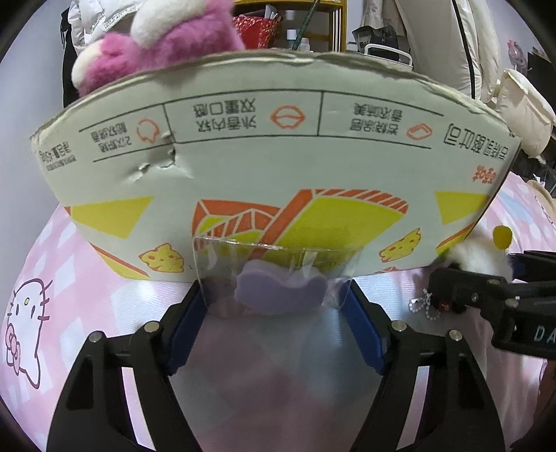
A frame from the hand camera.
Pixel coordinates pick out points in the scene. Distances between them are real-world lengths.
How much distance lies between the spot at pixel (357,176) and the spot at pixel (364,183), point to point? Answer: 4 millimeters
How far is the spot at pixel (435,328) to the spot at pixel (435,323)? Answer: 3 millimeters
Give the 3D distance separating the spot at pixel (196,308) and the spot at pixel (140,252). Answer: 38 millimeters
the spot at pixel (357,176) further than 110 millimeters from cam
True or false? Answer: False
The spot at pixel (364,183) vs the spot at pixel (435,328): is the first one farther from the camera? True or false? Answer: False
Determine whether the spot at pixel (435,323) is positioned at a distance of less than 200 millimeters from the camera. True or false? Answer: True
What depth does the camera see the spot at pixel (314,237) at? Answer: 85 millimeters
Compute the depth of the spot at pixel (140,252) in camera coordinates. Answer: 88 millimeters
